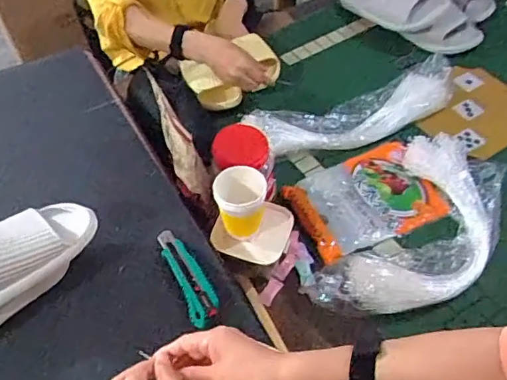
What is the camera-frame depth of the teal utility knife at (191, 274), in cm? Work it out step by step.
Edges: (167, 230), (209, 326)
Real span across the view ≈ 13.9 cm
Span in pixels = sqrt((209 - 167)^2 + (326 - 230)^2) = 105 px
Focal length ≈ 530 px
Depth = focal length * real span / span in pixels = 530 * 13.9 / 105 = 70.2 cm
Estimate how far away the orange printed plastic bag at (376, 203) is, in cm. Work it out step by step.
Edges: (307, 233), (428, 180)
Real span across the view ≈ 22.4 cm
Span in pixels = sqrt((428 - 307)^2 + (233 - 180)^2) = 132 px
Depth = focal length * real span / span in pixels = 530 * 22.4 / 132 = 89.9 cm
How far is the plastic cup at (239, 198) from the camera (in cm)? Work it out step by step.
Edges: (239, 165), (239, 239)
Real span across the view ≈ 10.7 cm
Span in pixels = 239 - 165 = 74 px
Depth = focal length * real span / span in pixels = 530 * 10.7 / 74 = 76.6 cm
